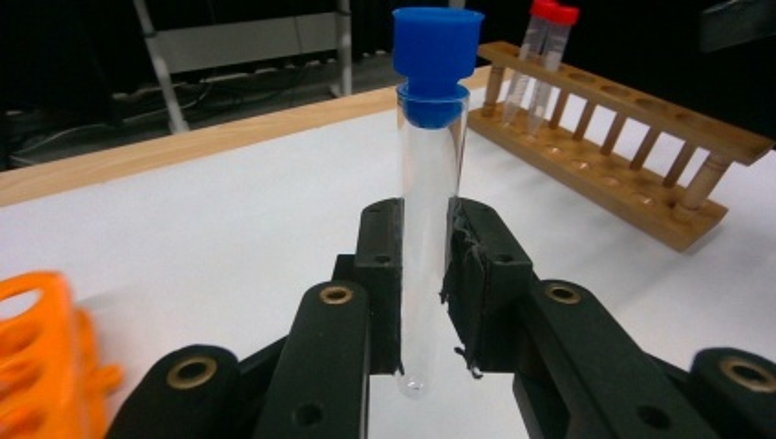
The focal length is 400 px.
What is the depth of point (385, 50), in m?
2.401
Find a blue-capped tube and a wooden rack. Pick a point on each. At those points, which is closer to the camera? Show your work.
Blue-capped tube: pixel (438, 32), depth ≈ 6.1 cm
Wooden rack: pixel (672, 211), depth ≈ 30.6 cm
Comparison: 6.1 < 30.6
Closer to the camera: blue-capped tube
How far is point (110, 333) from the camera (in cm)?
22.4
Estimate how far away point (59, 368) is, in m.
0.159
